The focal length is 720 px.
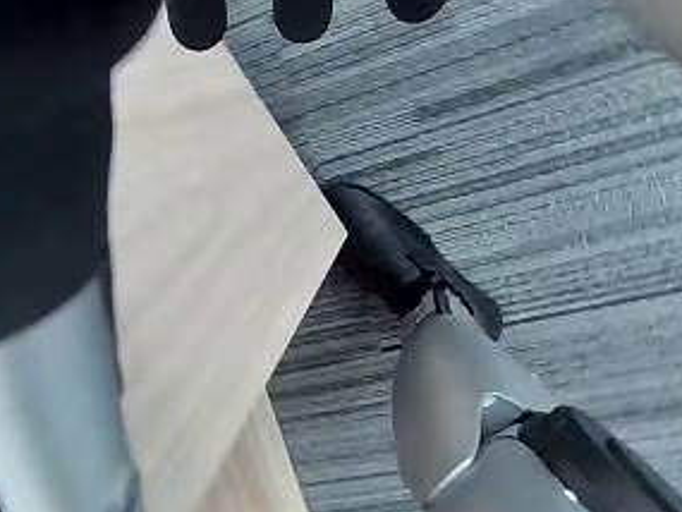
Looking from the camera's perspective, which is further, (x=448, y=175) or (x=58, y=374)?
(x=448, y=175)

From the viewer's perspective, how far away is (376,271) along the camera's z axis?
1.992 ft

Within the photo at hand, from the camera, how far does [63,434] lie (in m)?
0.09

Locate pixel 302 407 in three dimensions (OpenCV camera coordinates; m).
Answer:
(-0.039, 0.145, 0.711)

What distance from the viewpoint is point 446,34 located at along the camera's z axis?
589mm

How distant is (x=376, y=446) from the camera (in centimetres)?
70.9

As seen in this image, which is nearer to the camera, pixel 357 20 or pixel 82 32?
pixel 82 32

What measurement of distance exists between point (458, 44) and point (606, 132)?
0.431ft

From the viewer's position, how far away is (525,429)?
14.07 inches

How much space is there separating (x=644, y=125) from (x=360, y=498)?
0.42 m

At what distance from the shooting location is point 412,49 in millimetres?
596

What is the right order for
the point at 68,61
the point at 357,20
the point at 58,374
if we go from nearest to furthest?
the point at 68,61, the point at 58,374, the point at 357,20

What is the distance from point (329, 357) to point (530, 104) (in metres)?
0.28

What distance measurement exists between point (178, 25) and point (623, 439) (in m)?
0.60

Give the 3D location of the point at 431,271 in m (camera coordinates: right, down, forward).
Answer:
(0.069, 0.011, 0.593)

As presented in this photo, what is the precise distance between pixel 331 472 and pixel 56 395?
0.67 meters

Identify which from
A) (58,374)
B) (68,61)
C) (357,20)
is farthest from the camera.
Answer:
(357,20)

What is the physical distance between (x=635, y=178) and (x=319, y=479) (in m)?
0.39

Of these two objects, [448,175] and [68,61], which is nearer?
[68,61]

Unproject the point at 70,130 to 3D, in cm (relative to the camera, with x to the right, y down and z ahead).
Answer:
(-2.2, -1.0, 5.5)

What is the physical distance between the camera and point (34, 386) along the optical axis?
77 millimetres

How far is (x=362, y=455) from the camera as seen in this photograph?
714mm

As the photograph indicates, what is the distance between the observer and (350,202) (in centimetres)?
60.7
